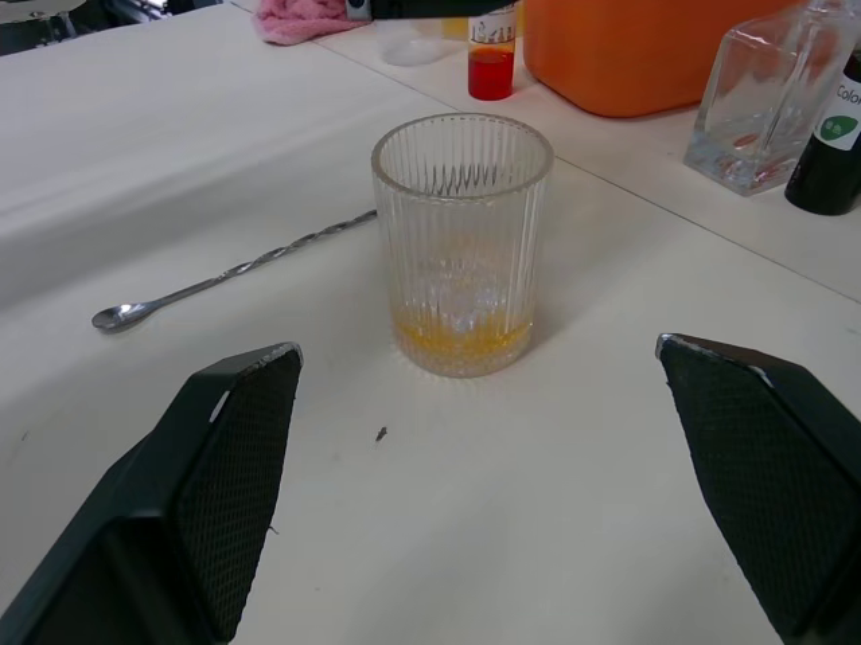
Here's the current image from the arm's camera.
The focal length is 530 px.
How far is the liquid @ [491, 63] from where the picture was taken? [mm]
Roughly 422 millimetres
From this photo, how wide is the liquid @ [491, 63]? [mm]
Roughly 36 millimetres
